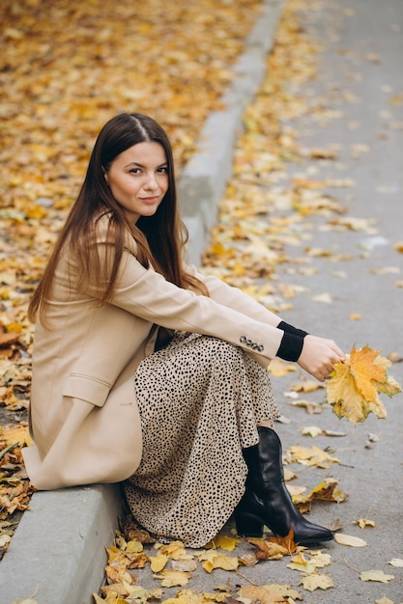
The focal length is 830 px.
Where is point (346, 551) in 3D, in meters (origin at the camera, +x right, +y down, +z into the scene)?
(0.48, 0.83, 2.74)

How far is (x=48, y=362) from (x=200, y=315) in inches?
20.5

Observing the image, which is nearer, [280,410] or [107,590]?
[107,590]

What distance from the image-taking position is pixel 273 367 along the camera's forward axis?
13.2 ft

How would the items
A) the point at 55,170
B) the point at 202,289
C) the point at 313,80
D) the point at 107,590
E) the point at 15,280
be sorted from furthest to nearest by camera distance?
the point at 313,80 → the point at 55,170 → the point at 15,280 → the point at 202,289 → the point at 107,590

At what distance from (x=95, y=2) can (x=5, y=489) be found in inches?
380

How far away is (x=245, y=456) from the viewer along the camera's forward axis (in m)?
2.79

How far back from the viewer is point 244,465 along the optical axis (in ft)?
8.91

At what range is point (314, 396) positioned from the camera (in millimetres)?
3789

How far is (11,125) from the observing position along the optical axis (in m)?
7.22

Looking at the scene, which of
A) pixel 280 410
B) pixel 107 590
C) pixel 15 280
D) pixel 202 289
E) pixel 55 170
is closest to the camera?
pixel 107 590

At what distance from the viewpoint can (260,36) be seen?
33.1 ft

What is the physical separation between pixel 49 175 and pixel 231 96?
7.93ft

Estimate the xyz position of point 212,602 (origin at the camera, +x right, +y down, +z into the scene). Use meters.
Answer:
(0.03, 0.88, 2.43)

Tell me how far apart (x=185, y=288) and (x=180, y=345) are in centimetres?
30

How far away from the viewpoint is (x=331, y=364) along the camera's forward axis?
2.72 meters

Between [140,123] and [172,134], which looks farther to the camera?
[172,134]

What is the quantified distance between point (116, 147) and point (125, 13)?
8874mm

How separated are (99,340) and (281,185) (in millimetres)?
4140

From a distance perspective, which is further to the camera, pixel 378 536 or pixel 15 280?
pixel 15 280

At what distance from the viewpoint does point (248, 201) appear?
20.3 feet

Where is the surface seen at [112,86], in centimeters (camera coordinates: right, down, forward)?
(-88, -214, 816)

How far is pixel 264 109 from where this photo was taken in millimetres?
8266
